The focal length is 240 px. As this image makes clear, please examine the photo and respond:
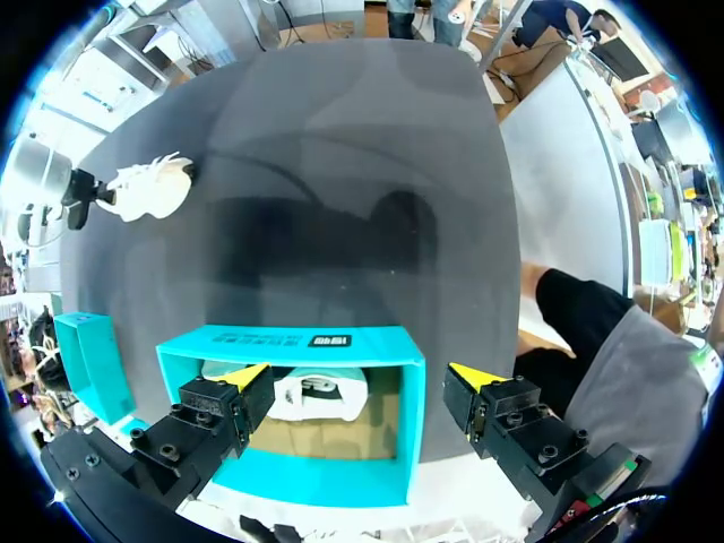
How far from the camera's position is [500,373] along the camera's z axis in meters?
0.388

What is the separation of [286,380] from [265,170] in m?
0.344

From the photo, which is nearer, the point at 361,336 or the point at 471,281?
the point at 361,336

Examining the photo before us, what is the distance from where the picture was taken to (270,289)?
0.380 metres

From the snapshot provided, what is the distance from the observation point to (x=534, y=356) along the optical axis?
1.915ft

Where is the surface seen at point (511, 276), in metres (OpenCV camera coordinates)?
(0.279, 0.000, 0.379)

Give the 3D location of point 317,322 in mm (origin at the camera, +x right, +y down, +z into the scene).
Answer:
(-71, 75, 383)

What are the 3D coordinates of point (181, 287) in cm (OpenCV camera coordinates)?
(-35.7, 2.2, 38.1)

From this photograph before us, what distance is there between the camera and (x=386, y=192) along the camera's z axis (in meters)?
0.372

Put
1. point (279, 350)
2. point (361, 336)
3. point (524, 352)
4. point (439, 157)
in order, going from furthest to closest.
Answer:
point (524, 352), point (439, 157), point (361, 336), point (279, 350)

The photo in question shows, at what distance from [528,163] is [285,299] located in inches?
44.53

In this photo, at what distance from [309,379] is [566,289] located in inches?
25.96

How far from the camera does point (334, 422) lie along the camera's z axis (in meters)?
0.386

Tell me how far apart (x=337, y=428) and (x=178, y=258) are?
0.456 m

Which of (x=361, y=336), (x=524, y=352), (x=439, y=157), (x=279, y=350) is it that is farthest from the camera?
(x=524, y=352)

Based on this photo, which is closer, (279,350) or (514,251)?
(279,350)

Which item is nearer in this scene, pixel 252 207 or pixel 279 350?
pixel 279 350

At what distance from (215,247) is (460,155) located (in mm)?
476

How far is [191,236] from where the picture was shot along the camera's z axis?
0.376m

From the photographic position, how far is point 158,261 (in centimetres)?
37.9

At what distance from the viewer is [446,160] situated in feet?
1.208

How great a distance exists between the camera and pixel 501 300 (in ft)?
1.248

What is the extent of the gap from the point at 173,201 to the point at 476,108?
2.120ft
